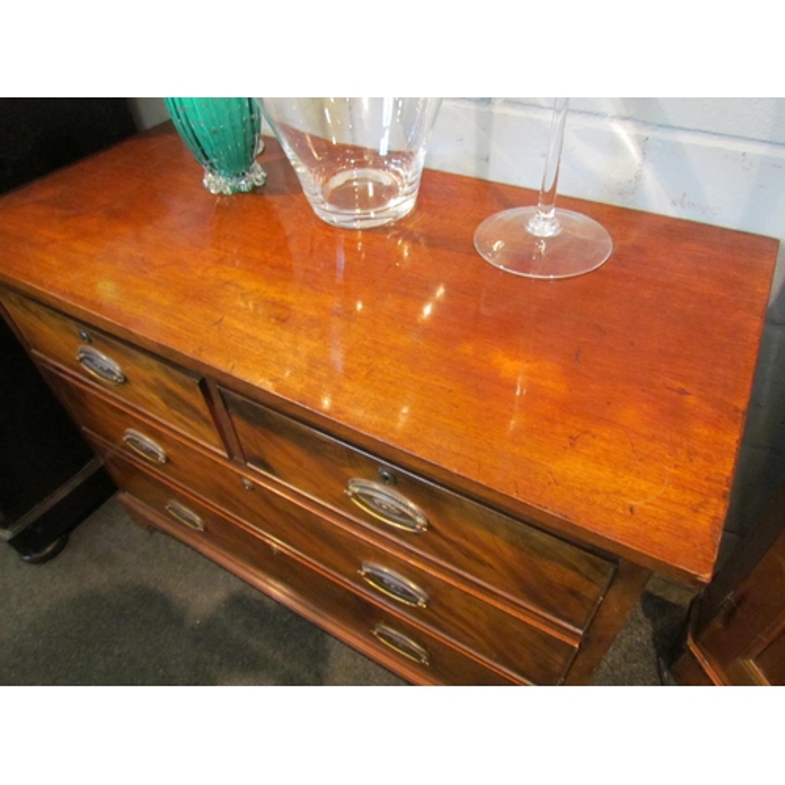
> Planning a pinch grasp on the clear glass vase seen at column 355, row 153: how wide is it, in metres?
About 0.209 m
> Any idea how far the glass candlestick seen at column 545, row 226 is from the clear glass vase seen at column 355, row 153, in metres?
About 0.293 m
> How wide is the glass candlestick from the gripper's point of view, in metres?
About 0.147 m
> what length is the oval brass handle seen at column 387, row 504
(in metres)
About 0.093 m
> Using depth, how far is the long drawer seen at column 350, row 554 from the green glass vase seen at column 222, row 140, in metres?
About 0.547 m
